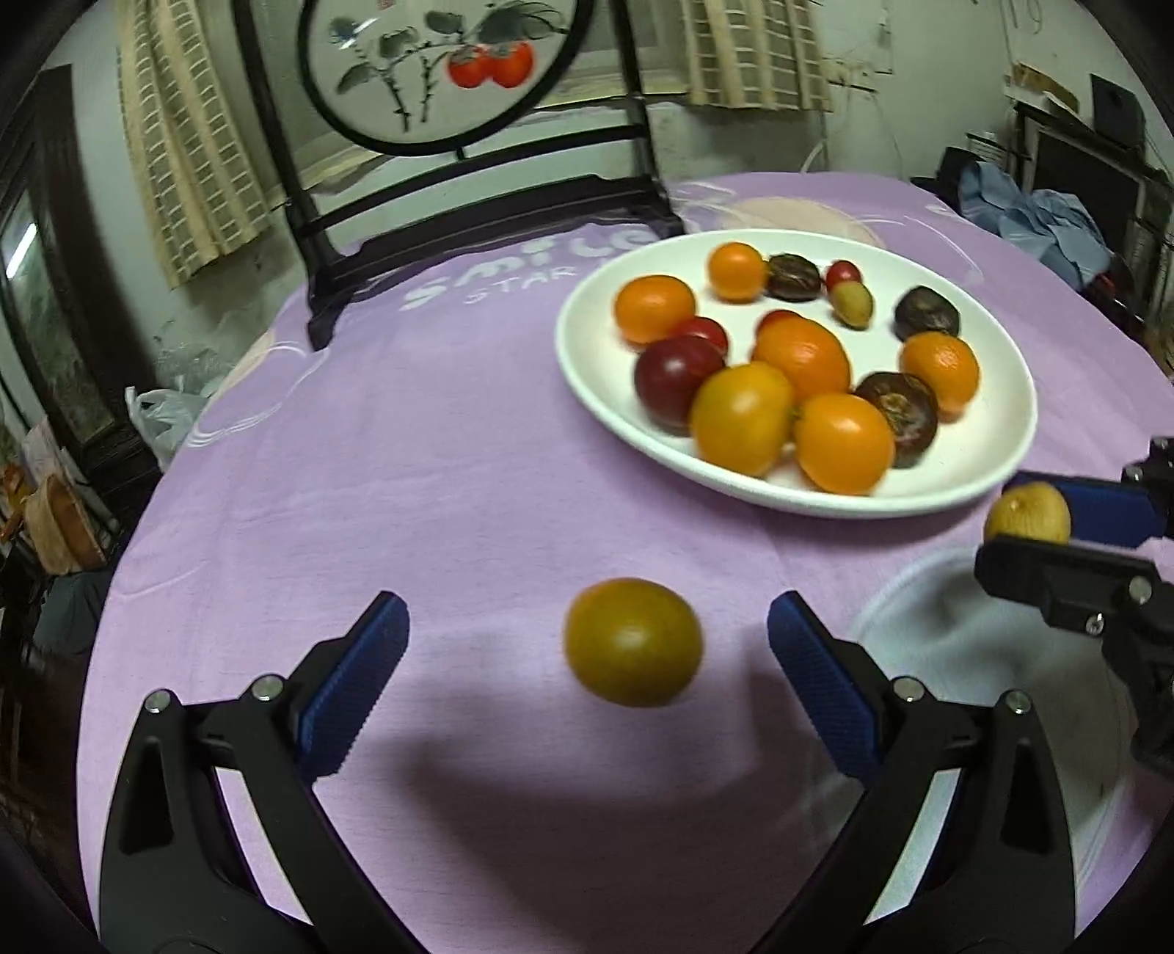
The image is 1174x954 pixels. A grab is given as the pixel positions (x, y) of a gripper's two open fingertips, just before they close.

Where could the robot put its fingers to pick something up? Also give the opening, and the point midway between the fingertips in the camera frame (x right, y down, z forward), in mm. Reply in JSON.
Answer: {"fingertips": [[535, 673], [734, 633]], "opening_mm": 61, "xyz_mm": [14, 56, 125]}

